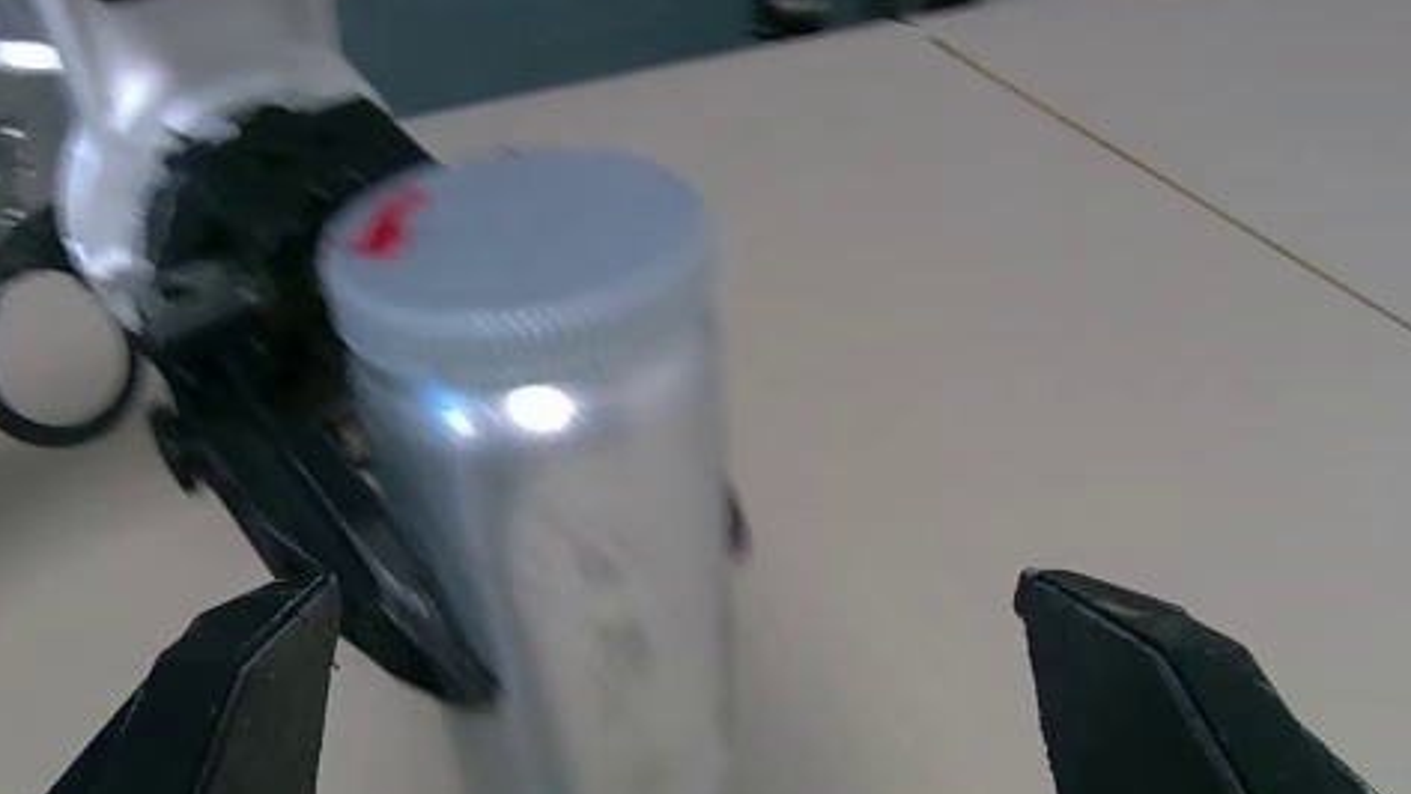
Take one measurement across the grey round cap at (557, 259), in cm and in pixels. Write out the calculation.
Physical size ~ 5.1 cm
Endpoints: (329, 293), (707, 237)
Size in pixels = sqrt((707 - 329)**2 + (293 - 237)**2) = 382 px
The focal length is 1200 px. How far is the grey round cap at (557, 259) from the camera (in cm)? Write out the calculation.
Distance = focal length * physical size / size in pixels = 1200 * 5.1 / 382 = 16.0 cm
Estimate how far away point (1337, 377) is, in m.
0.479
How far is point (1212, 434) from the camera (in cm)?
45.6
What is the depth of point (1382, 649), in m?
0.371
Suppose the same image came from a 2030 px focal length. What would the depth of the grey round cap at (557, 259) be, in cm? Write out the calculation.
Distance = focal length * physical size / size in pixels = 2030 * 5.1 / 382 = 27.1 cm
